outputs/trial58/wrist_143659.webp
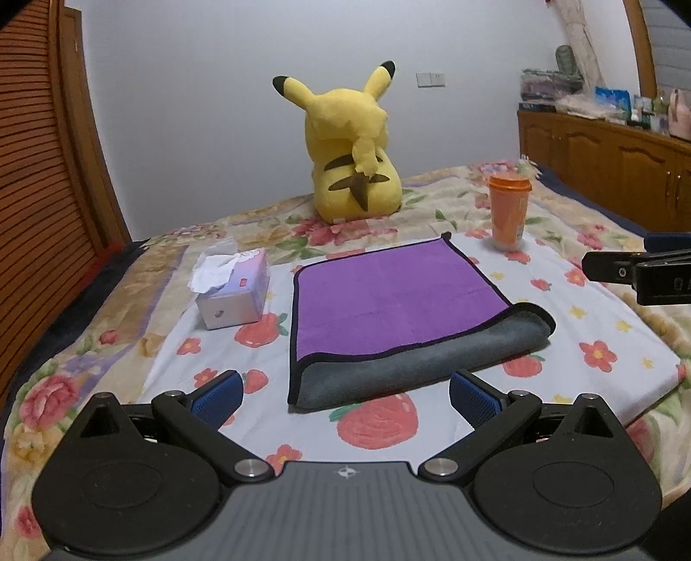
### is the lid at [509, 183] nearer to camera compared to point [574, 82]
Yes

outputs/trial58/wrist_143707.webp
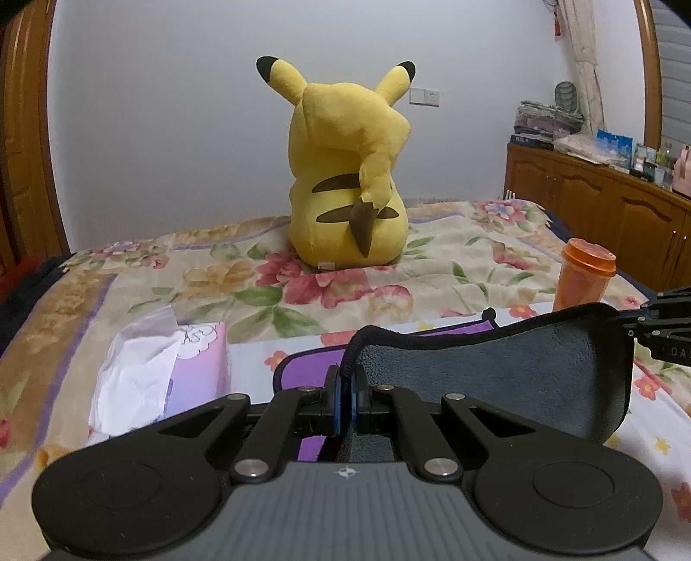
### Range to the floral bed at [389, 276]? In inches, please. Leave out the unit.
22.5

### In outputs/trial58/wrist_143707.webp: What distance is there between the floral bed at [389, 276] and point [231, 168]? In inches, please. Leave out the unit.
45.0

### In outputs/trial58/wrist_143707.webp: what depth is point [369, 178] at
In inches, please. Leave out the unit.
19.9

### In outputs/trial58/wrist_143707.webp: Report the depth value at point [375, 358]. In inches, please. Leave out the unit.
6.6

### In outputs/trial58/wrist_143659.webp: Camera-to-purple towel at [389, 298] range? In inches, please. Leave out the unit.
17.8

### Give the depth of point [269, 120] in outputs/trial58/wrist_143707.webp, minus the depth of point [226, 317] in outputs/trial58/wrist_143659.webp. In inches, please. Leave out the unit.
32.6

